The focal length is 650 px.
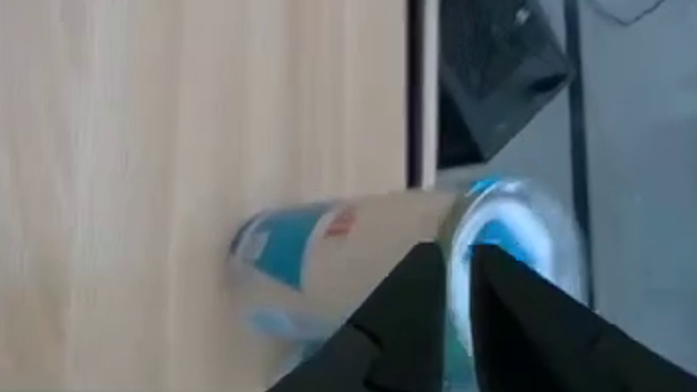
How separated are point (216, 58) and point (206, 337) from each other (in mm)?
112

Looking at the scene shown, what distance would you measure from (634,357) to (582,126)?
6.351 ft

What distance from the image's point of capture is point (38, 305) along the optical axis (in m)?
0.23

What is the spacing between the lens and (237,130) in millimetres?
271

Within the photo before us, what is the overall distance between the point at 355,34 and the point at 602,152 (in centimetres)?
178.7

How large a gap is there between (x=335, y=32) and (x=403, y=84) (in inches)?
1.78

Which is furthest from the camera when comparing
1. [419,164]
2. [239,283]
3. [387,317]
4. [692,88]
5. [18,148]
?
[692,88]

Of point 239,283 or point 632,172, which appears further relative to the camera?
point 632,172

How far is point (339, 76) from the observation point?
30.2 cm

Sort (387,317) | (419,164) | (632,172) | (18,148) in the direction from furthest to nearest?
(632,172)
(419,164)
(18,148)
(387,317)

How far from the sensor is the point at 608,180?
1918 millimetres

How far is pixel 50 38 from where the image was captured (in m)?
0.23

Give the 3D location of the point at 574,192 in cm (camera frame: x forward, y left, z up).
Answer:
(181.7, -65.2, 1.2)

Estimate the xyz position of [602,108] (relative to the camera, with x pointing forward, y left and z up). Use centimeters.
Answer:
(193.7, -78.9, 27.1)

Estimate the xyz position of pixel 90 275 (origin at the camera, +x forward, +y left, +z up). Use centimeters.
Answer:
(23.6, 9.0, -2.8)

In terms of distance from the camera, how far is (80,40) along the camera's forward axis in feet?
0.78

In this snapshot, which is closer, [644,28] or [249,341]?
[249,341]

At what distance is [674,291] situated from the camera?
6.799 ft

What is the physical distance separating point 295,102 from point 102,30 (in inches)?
3.30

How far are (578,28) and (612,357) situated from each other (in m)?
2.02

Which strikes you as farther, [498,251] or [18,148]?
[18,148]

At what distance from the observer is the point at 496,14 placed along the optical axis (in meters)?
0.83

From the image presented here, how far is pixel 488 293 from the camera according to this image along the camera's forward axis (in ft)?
0.29
